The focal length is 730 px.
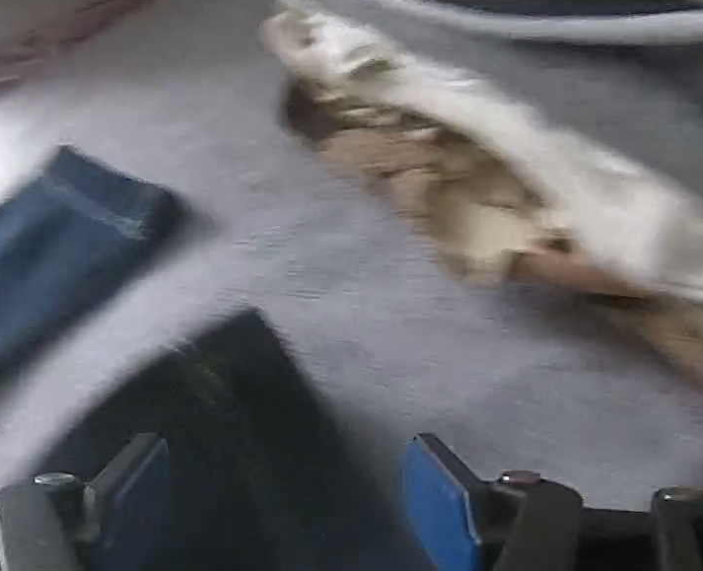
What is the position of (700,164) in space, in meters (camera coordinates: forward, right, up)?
(0.132, 0.069, 0.023)

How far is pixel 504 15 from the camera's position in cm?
17.2

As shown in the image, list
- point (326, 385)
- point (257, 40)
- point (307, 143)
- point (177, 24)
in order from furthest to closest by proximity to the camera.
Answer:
point (177, 24) > point (257, 40) > point (307, 143) > point (326, 385)

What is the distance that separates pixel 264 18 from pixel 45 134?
0.710 feet

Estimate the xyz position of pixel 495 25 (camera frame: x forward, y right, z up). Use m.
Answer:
(0.173, 0.037, 0.065)

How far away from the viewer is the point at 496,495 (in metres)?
0.09

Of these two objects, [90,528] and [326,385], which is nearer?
[90,528]

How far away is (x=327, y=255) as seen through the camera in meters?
0.32

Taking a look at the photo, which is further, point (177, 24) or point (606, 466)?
point (177, 24)

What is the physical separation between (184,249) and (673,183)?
0.27 metres

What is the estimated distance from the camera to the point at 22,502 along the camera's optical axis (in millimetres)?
83

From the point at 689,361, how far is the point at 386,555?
0.324ft

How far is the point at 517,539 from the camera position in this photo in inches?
3.12

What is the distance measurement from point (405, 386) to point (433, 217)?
6.4cm

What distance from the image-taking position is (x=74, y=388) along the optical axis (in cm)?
31.5

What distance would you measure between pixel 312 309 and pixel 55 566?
226mm

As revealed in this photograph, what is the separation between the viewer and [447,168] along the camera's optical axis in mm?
260

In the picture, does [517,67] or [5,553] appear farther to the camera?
[517,67]

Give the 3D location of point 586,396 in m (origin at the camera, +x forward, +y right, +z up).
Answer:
(0.214, 0.072, -0.034)

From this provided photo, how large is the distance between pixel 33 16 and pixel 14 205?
42.4cm

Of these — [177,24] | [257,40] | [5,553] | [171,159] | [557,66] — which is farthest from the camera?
[177,24]

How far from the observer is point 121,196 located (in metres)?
0.42

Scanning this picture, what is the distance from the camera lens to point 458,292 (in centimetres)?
26.9
